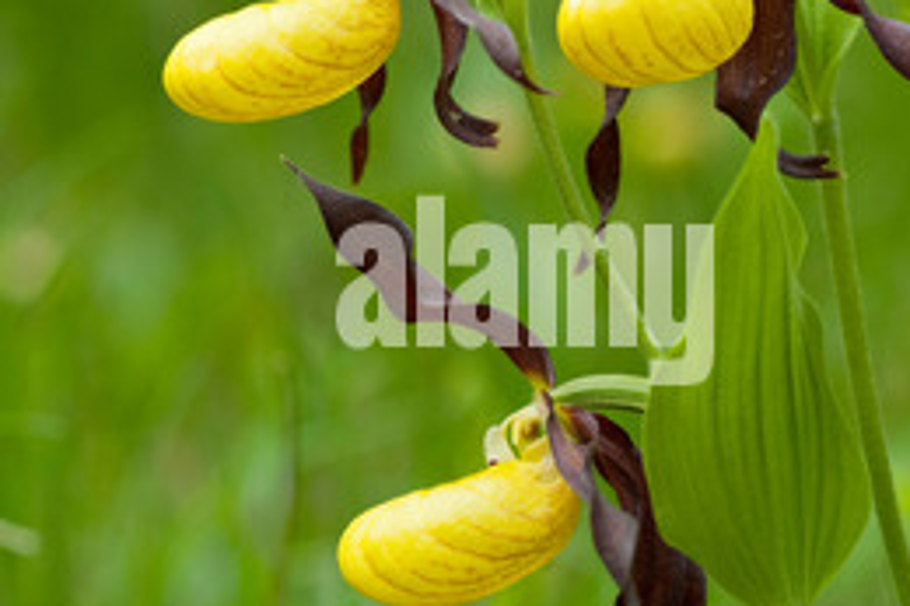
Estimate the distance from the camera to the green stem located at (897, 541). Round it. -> 0.40 m.
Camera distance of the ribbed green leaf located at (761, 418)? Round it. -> 0.38 m.
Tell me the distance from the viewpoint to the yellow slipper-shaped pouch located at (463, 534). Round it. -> 0.37 m.
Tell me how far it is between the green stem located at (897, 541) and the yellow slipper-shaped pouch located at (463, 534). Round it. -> 0.07 m.
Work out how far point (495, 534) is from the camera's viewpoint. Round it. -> 0.38 m.
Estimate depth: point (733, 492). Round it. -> 0.38 m.
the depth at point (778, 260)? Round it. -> 0.37 m.
